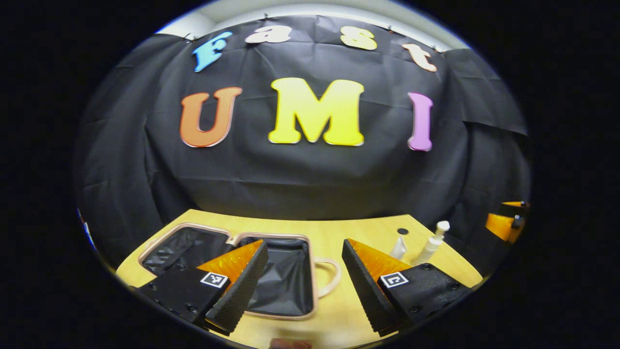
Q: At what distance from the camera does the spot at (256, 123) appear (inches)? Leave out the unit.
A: 19.4
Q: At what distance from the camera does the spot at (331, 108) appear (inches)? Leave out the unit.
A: 19.1
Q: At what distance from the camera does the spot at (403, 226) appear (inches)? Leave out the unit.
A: 20.6
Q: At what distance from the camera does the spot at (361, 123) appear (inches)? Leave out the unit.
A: 19.7
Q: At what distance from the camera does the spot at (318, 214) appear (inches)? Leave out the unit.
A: 22.9
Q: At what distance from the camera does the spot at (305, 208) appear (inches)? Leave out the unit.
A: 22.5
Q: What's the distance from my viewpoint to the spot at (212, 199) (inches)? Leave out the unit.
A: 21.9
